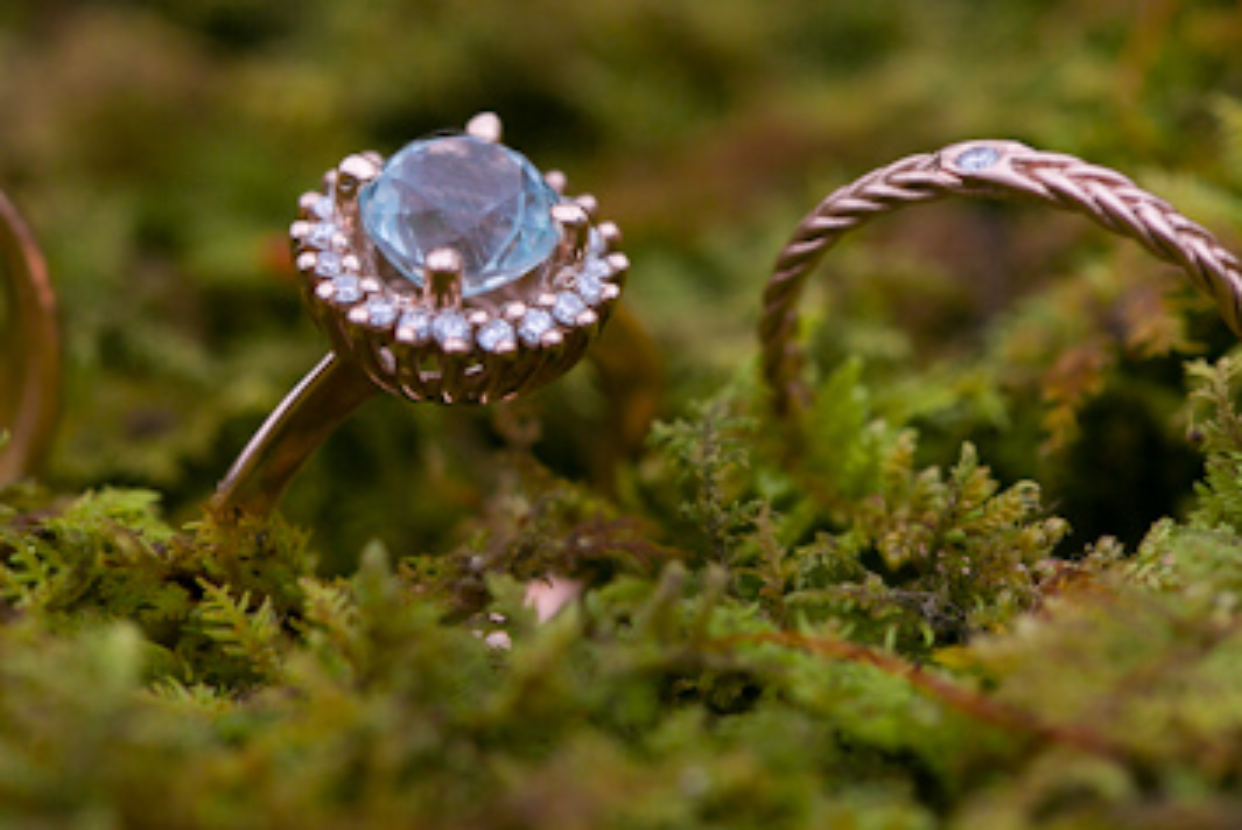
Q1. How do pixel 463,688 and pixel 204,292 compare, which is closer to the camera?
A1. pixel 463,688

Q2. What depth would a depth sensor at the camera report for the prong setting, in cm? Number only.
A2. 8.5

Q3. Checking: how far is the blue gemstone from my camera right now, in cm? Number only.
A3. 8.6

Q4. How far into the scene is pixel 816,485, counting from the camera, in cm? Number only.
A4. 8.9

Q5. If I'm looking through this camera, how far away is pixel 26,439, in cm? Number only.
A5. 9.9

